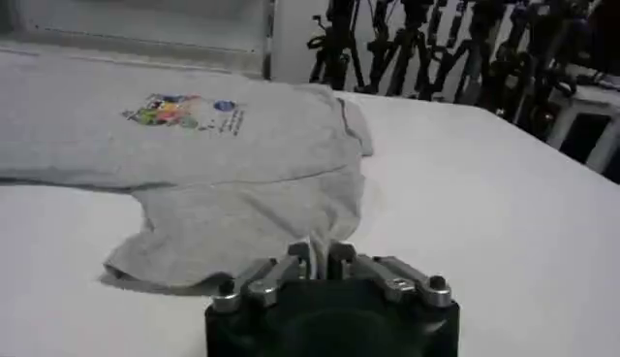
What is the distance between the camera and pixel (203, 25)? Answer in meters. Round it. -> 1.25 m
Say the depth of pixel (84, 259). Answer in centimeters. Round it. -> 24 cm
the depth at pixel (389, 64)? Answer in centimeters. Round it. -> 120 cm
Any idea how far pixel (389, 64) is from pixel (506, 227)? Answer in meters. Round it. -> 0.99 m
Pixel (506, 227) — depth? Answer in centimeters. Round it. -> 35 cm
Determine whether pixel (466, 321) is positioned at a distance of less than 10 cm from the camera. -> No
